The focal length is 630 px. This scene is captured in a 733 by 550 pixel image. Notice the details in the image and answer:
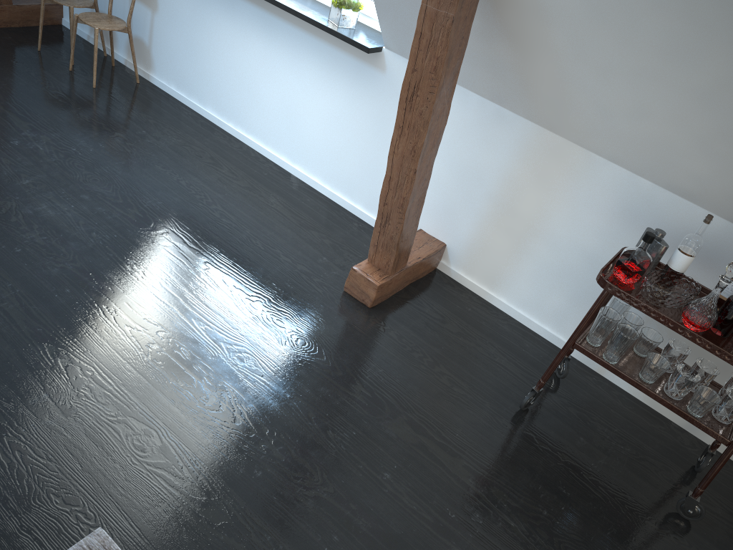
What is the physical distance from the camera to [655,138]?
2.44 metres

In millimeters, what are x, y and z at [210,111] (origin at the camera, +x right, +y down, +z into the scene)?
(-1029, -1081, 4195)

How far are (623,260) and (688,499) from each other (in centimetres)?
97

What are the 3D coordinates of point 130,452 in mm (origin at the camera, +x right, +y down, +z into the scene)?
(-786, 590, 2115)

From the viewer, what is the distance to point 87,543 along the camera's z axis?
42.1 inches

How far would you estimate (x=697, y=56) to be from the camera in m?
1.99

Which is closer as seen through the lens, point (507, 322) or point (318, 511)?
point (318, 511)

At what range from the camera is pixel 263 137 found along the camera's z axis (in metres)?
3.99

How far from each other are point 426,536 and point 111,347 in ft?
4.49

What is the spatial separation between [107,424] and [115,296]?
676 mm

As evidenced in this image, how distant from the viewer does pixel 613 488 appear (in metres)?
2.54

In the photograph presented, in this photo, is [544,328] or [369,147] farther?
[369,147]

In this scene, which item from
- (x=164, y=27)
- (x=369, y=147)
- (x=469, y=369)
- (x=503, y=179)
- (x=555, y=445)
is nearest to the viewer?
(x=555, y=445)

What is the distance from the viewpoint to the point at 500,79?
9.15 feet

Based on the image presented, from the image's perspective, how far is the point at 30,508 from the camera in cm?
188

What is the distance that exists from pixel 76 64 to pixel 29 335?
106 inches

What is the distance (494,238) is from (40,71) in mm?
3140

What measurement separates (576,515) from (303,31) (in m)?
2.76

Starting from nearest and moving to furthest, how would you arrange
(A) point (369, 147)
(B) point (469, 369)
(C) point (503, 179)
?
(B) point (469, 369)
(C) point (503, 179)
(A) point (369, 147)

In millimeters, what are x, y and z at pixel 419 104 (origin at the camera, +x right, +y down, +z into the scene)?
(205, -665, 2472)

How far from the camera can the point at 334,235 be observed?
3495 millimetres

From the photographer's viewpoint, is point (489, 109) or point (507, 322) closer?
point (489, 109)

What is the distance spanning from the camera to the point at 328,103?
3.58 meters
